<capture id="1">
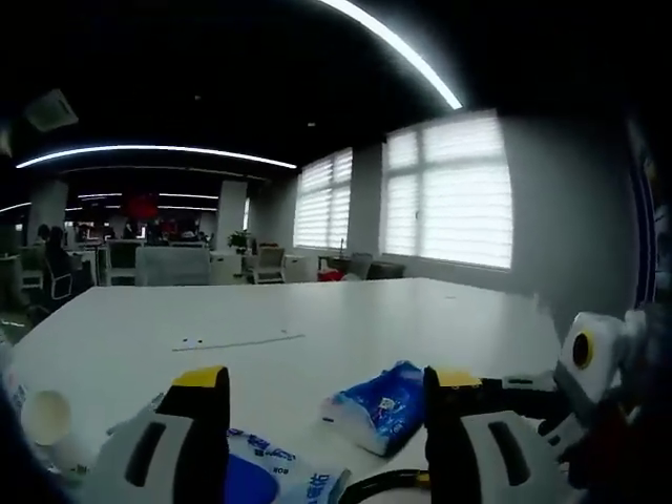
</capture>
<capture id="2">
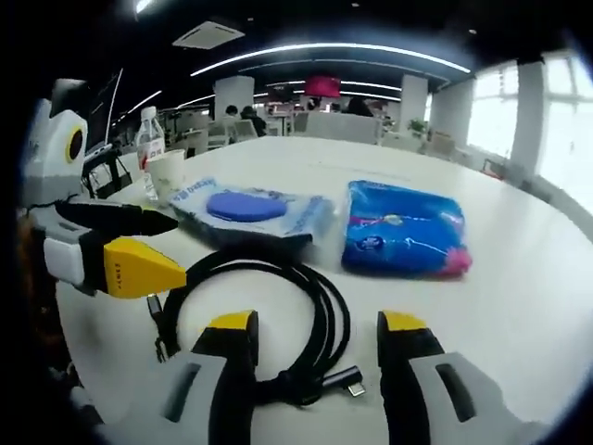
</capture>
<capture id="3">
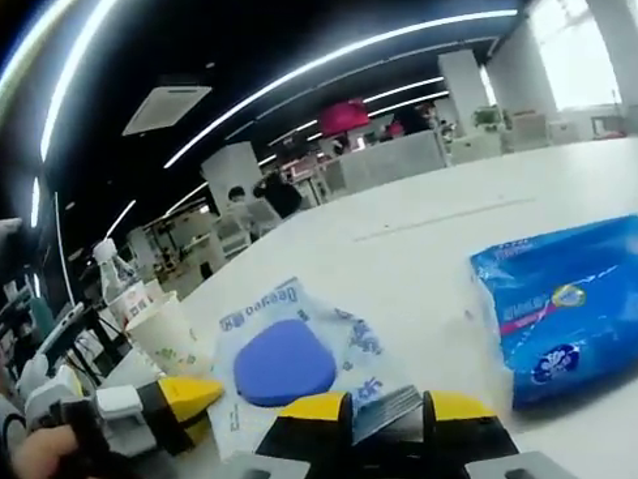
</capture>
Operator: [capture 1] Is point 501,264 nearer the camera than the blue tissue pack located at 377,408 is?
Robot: No
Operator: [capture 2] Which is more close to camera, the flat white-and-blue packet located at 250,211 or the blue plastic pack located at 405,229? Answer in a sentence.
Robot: The blue plastic pack is in front.
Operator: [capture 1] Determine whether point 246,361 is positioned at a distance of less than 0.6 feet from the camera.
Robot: No
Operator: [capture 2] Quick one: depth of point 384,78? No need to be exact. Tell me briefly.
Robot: About 13 feet.
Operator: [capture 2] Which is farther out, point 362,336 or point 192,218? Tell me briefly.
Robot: Probably point 192,218.
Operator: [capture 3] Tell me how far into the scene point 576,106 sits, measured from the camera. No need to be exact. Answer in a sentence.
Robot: Its depth is about 7 feet.
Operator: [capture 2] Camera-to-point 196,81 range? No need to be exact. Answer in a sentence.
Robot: Its depth is about 11 feet.
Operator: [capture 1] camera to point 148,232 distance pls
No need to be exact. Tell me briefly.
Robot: About 8 feet.
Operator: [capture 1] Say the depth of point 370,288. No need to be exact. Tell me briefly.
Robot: Depth: 4 feet.
